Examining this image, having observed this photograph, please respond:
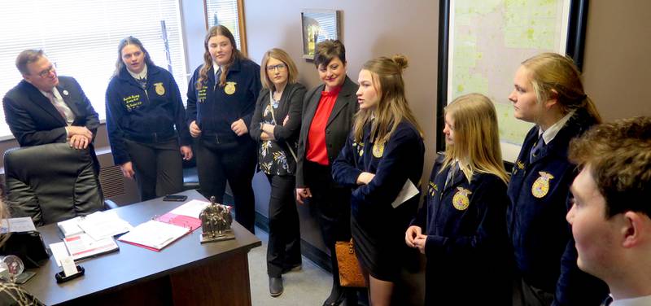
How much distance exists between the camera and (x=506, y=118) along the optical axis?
76.6 inches

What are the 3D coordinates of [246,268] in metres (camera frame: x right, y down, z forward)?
(-0.35, 0.52, 2.15)

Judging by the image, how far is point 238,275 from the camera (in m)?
2.15

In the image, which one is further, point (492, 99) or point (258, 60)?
point (258, 60)

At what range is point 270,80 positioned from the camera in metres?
2.94

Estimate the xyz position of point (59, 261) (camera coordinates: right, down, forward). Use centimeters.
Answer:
(-103, 42, 188)

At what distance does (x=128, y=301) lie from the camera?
2.05 m

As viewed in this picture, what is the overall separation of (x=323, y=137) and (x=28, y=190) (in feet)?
5.17

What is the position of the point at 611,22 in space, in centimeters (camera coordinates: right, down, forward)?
(92, -42, 156)

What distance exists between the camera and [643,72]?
1503 millimetres

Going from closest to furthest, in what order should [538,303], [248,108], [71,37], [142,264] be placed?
[538,303] < [142,264] < [248,108] < [71,37]

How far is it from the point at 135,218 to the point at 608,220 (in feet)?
6.70

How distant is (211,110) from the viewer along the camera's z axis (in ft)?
10.5

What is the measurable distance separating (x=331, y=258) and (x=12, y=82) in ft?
10.1

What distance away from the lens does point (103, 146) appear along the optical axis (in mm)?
4398

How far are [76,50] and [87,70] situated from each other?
0.64ft

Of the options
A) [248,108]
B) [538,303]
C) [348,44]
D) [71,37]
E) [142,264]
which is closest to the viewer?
[538,303]

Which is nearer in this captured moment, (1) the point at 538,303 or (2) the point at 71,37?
(1) the point at 538,303

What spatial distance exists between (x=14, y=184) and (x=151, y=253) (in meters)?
1.09

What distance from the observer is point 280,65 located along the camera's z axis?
2.87 meters

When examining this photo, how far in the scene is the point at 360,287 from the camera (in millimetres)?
2611

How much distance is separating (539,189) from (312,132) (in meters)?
1.41

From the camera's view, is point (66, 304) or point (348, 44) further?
point (348, 44)
